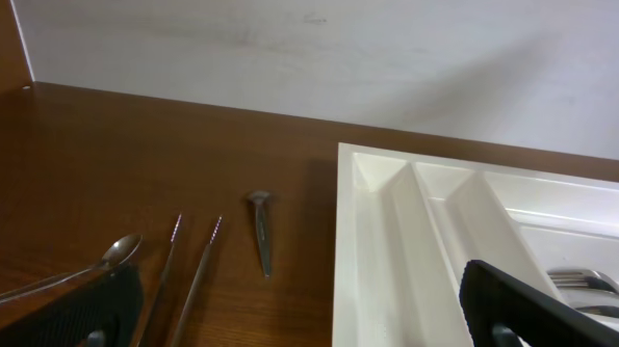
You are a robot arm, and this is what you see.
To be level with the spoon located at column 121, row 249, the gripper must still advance 167 millimeters.
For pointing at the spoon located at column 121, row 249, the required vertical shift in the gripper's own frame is down.
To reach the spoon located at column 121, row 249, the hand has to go left.
